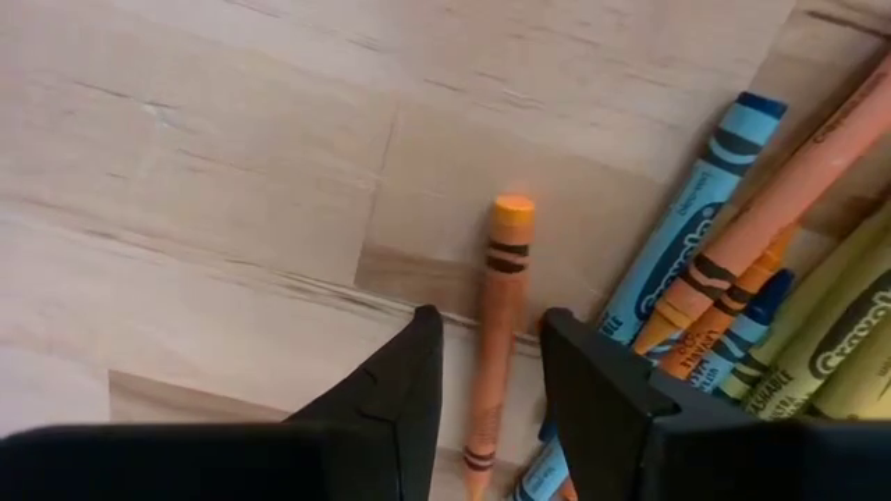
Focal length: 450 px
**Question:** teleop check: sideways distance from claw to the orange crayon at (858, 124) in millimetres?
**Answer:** Estimate: 65 mm to the right.

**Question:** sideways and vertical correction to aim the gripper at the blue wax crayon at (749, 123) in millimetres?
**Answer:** That's 44 mm to the right and 49 mm up.

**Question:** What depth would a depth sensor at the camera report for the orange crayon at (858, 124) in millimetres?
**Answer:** Roughly 83 mm from the viewpoint.

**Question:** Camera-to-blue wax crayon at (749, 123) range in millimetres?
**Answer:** Roughly 83 mm.

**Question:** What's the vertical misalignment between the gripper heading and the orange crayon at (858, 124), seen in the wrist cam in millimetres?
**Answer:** Target offset 49 mm up.

